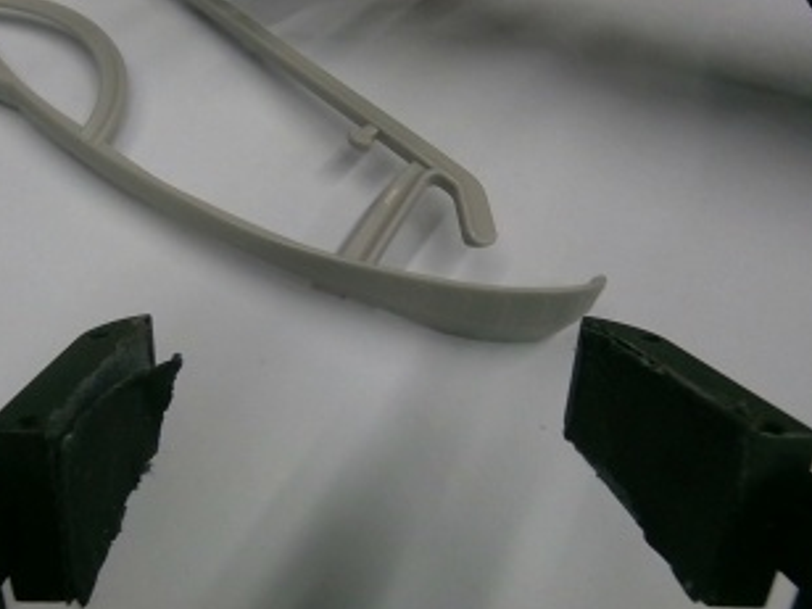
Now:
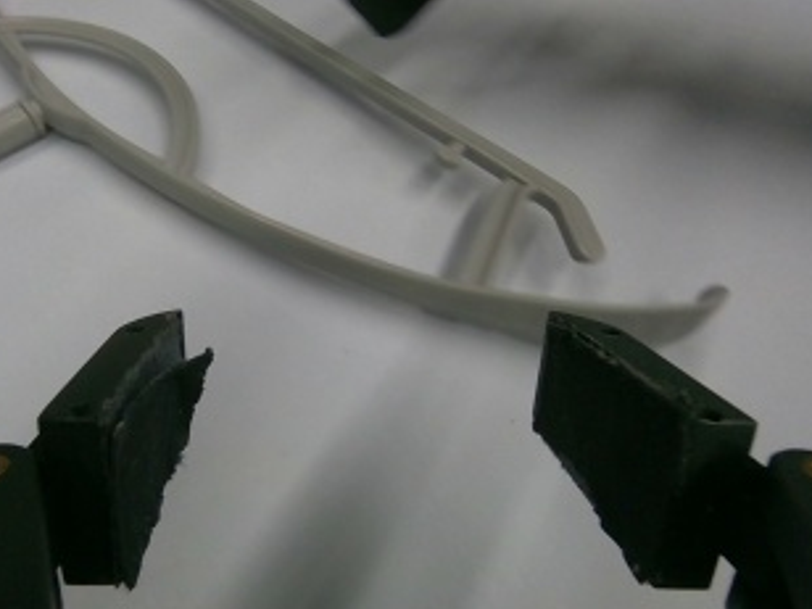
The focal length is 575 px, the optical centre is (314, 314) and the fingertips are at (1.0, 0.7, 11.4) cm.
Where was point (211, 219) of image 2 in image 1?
[135, 194]
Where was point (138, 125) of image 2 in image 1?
[68, 94]
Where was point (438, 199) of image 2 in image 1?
[350, 181]
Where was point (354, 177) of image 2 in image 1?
[274, 155]
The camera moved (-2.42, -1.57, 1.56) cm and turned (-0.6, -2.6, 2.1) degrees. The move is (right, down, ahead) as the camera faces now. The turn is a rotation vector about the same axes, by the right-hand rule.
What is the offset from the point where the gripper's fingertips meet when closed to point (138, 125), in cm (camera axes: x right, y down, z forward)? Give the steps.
Same point in image 1: (68, 94)
Lens distortion: small
Without the rotation = (68, 94) rotated by (0.6, 2.6, -2.1) degrees = (90, 100)
Disparity in x = 90 - 138 = -48 px
Pixels from centre = 90 - 314 = -224 px
Depth = (focal length × move right - pixels from centre × move ahead) / disparity = (575 × (-2.42) - (-224) × 1.56) / (-48) = (-1391.5 - (-349.44)) / (-48) = -1042.06 / (-48) = 21.7 cm
Right of the camera = (x - centre x) × depth / focal length = (138 - 314) × 21.7 / 575 = -6.6 cm
Down from the camera = (y - centre y) × depth / focal length = (125 - 314) × 21.7 / 575 = -7.1 cm
Offset = (right, down, depth) - fingertips = (-6.6, -7.1, 21.7) - (1.0, 0.7, 11.4) = (-7.6, -7.8, 10.3) cm
Would closing now pinch that exact spot? no
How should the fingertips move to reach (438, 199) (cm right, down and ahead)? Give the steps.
Same point in image 1: (350, 181)
Lens distortion: small
Without the rotation = (350, 181) rotated by (0.6, 2.6, -2.1) degrees = (371, 172)
Disparity in x = 371 - 438 = -67 px
Pixels from centre = 371 - 314 = 57 px
Depth = (focal length × move right - pixels from centre × move ahead) / disparity = (575 × (-2.42) - 57 × 1.56) / (-67) = (-1391.5 - 88.92) / (-67) = -1480.42 / (-67) = 22.1 cm
Right of the camera = (x - centre x) × depth / focal length = (438 - 314) × 22.1 / 575 = 4.8 cm
Down from the camera = (y - centre y) × depth / focal length = (199 - 314) × 22.1 / 575 = -4.4 cm
Offset = (right, down, depth) - fingertips = (4.8, -4.4, 22.1) - (1.0, 0.7, 11.4) = (3.8, -5.1, 10.7) cm
Would closing now pinch that exact spot? no
